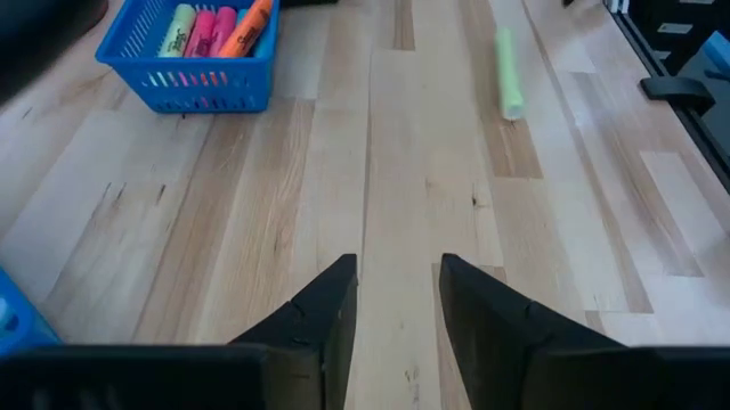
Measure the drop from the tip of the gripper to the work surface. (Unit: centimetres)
About 10.6 cm

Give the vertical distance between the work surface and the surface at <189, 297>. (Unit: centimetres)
About 0.0 cm

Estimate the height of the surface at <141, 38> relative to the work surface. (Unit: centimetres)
About 3.5 cm

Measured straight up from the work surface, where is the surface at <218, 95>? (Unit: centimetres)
About 2.1 cm

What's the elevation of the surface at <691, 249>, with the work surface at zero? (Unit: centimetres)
About 0.0 cm

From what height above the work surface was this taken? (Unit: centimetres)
About 20.7 cm

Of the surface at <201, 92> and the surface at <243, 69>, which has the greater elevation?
The surface at <243, 69>

